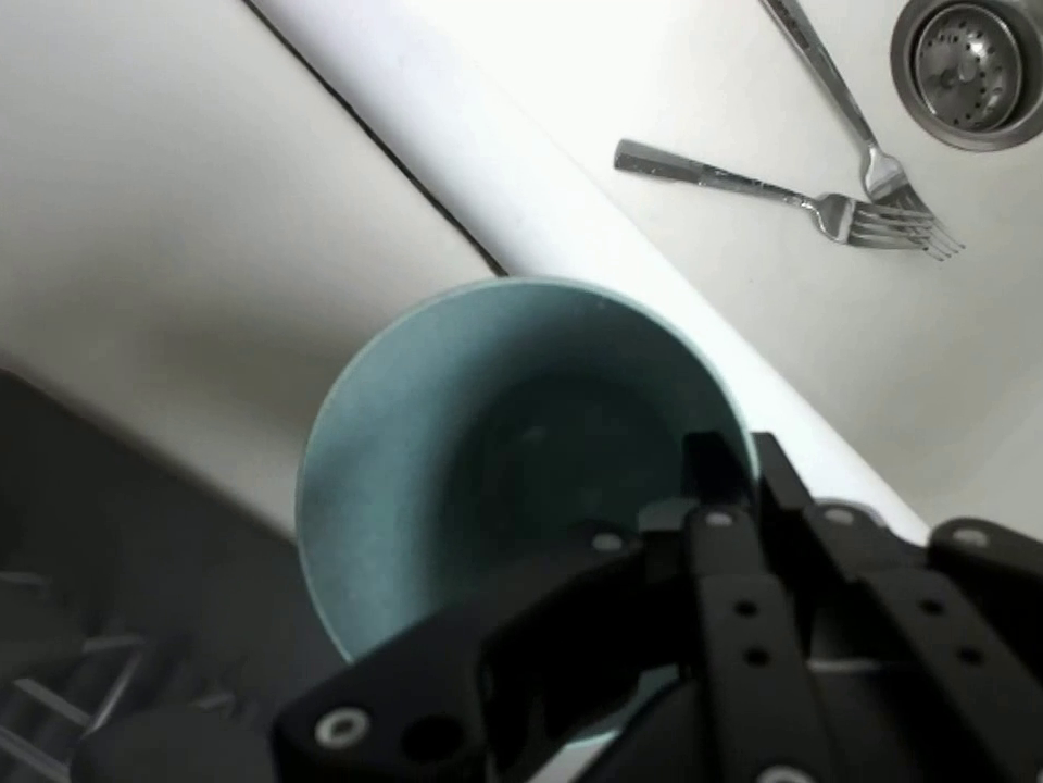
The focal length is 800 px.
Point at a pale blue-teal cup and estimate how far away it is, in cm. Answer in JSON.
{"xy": [510, 411], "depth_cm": 22.6}
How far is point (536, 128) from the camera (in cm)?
28.0
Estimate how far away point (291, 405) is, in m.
0.28
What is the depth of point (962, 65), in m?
0.50
